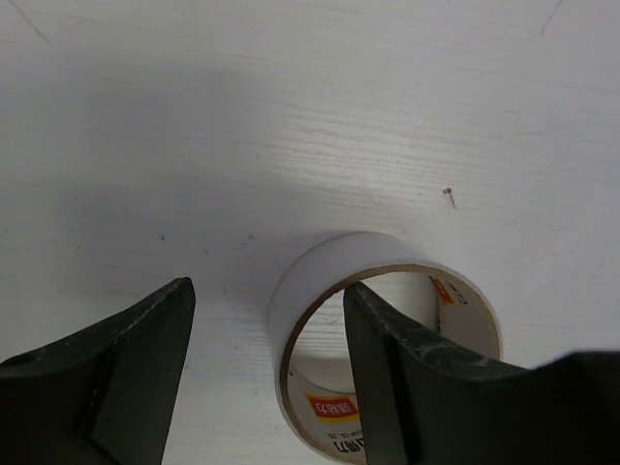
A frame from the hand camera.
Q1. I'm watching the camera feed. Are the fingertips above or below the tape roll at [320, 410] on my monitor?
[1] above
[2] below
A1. [1]

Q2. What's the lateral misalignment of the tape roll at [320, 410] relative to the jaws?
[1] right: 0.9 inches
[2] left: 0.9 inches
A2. [1]

